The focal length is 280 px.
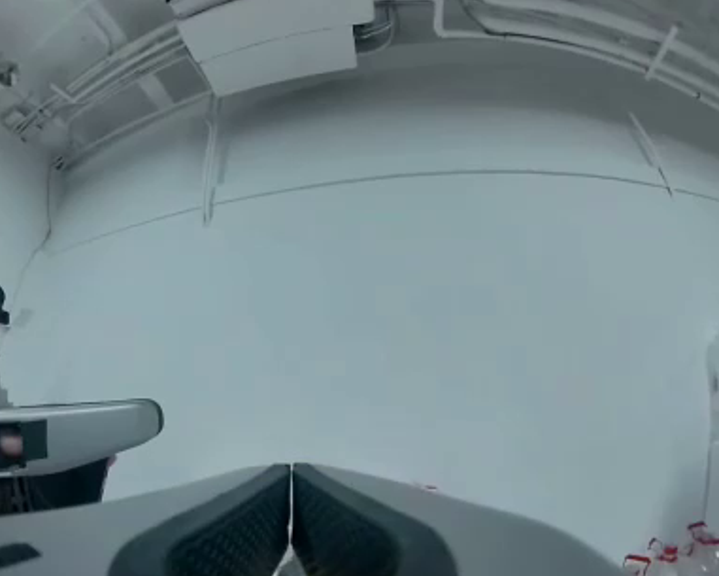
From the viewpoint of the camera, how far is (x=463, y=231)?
1256 millimetres

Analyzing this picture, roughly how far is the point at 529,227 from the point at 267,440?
4.709 ft

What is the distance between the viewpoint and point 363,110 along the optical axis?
5.211ft

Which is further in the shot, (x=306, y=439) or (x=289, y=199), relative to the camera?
(x=289, y=199)

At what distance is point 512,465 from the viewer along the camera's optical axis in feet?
2.99

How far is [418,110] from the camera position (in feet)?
5.13

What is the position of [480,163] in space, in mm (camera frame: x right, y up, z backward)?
(616, 618, -1397)

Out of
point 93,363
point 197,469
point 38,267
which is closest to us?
point 197,469

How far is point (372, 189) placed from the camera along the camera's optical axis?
1357mm

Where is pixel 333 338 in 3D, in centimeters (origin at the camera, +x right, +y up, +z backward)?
(-10.0, -19.9, -110.5)

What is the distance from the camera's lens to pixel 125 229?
1.40 meters

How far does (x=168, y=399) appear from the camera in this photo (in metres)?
1.02

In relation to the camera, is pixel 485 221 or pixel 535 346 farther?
pixel 485 221

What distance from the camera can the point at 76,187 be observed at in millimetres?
1643

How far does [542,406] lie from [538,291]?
1.477 ft

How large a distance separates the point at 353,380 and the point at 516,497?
0.76m

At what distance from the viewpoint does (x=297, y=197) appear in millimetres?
1368

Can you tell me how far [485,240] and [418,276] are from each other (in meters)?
0.35

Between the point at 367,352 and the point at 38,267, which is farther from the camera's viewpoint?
the point at 38,267

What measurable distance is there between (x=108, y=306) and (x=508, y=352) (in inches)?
78.09

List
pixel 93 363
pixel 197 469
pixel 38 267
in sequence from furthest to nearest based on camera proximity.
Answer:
1. pixel 38 267
2. pixel 93 363
3. pixel 197 469

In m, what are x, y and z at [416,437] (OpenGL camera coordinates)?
(0.222, -0.526, -0.962)

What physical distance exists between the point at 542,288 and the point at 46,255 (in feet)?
10.53
